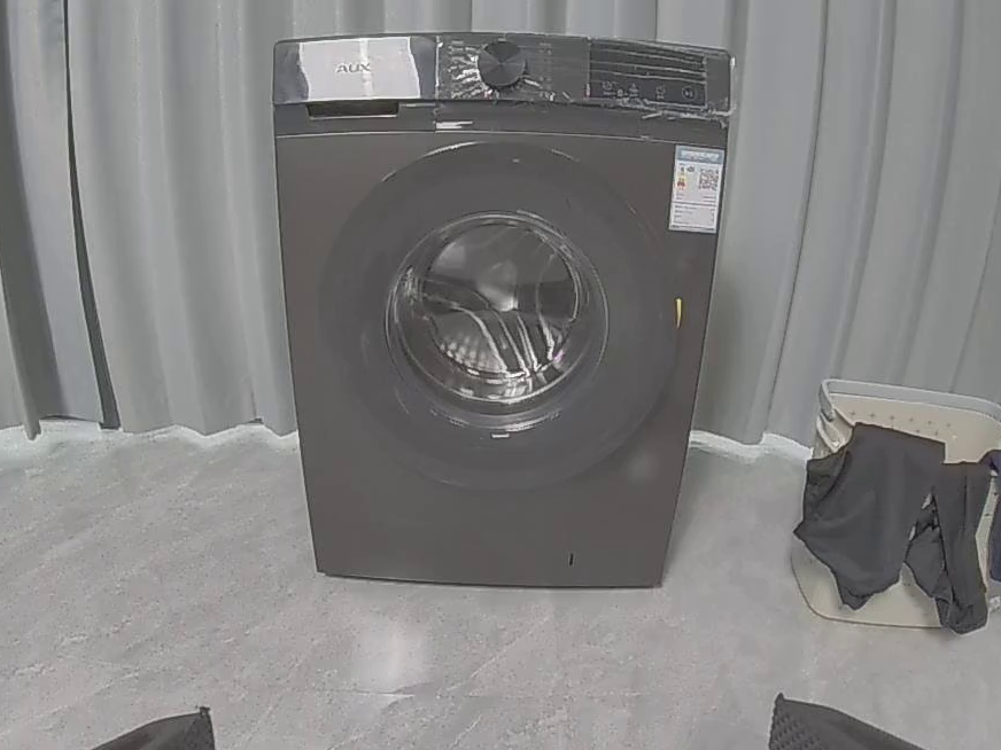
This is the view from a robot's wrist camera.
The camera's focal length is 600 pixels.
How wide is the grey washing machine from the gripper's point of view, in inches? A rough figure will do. 23
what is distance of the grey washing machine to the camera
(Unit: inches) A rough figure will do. 29
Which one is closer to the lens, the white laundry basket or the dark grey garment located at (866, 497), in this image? dark grey garment
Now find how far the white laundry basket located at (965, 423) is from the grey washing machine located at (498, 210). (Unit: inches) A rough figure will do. 37
